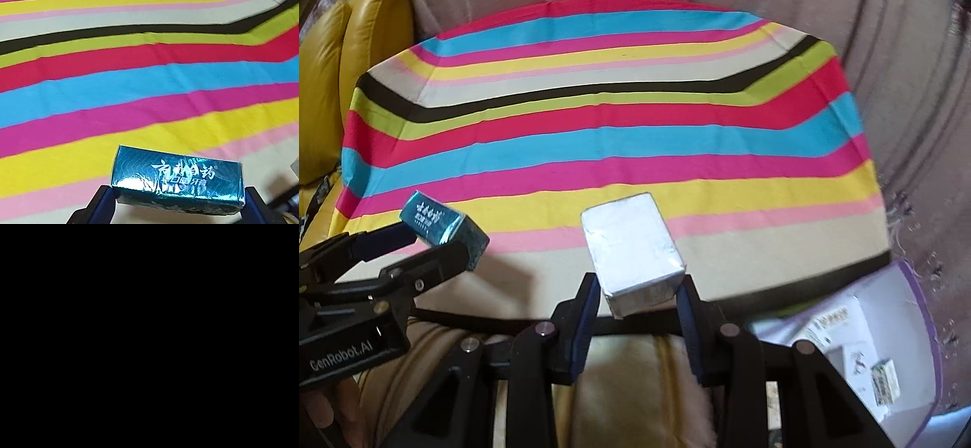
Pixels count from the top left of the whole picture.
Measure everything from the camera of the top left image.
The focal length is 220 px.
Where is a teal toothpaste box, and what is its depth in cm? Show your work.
Pixel: (178, 185)
Edge pixels: (111, 173), (244, 192)
Size in pixels = sqrt((244 - 111)^2 + (192 - 173)^2) = 134 px
True size ≈ 6.7 cm
Distance = focal length * true size / size in pixels = 220 * 6.7 / 134 = 11.0 cm
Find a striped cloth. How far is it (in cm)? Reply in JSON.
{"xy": [109, 70], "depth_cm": 28.6}
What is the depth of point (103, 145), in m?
0.21
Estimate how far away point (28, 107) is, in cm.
21.7
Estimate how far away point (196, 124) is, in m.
0.26
